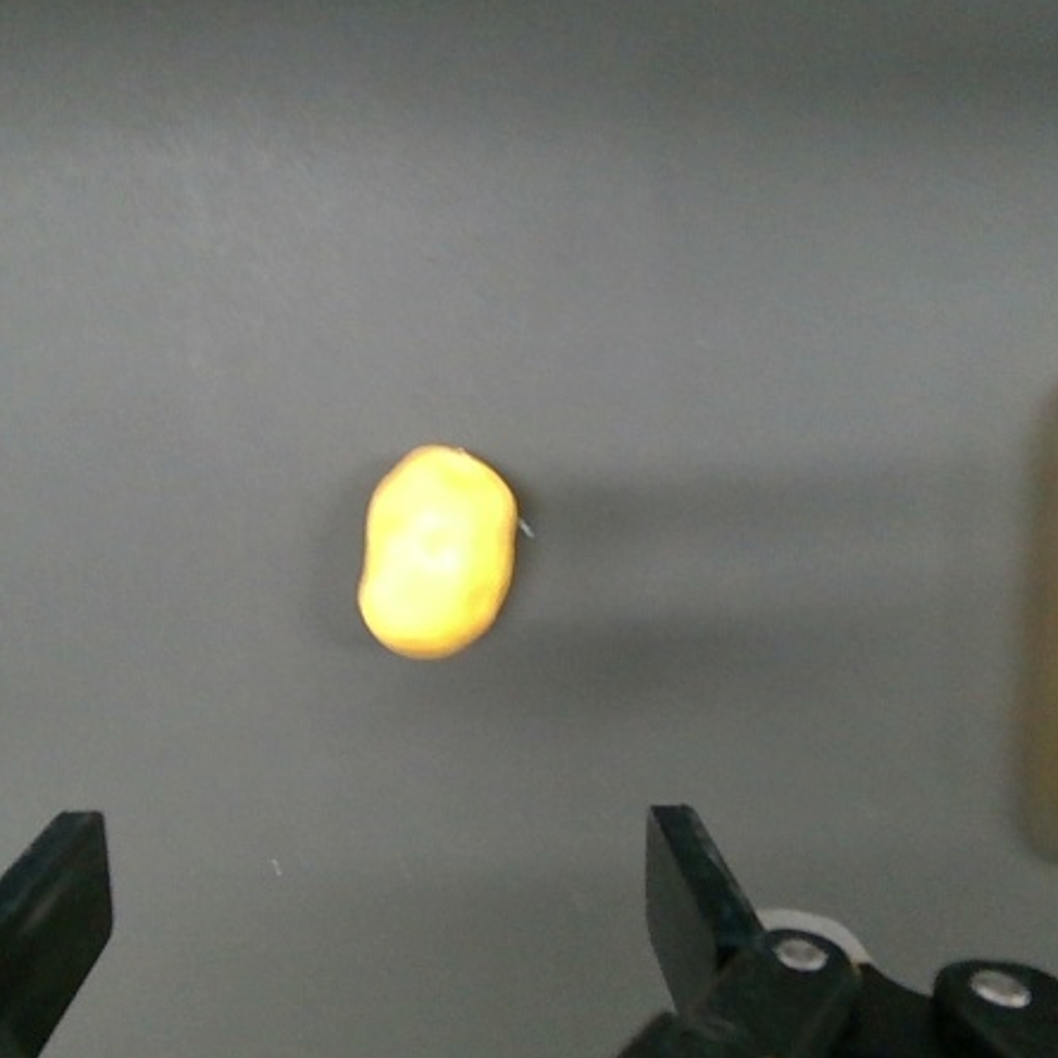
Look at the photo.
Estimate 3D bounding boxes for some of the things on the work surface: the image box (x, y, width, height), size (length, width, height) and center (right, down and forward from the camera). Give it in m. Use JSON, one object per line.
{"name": "yellow potato", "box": [357, 446, 160, 214], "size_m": [0.091, 0.064, 0.053], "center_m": [-0.041, 0.008, 0.417]}

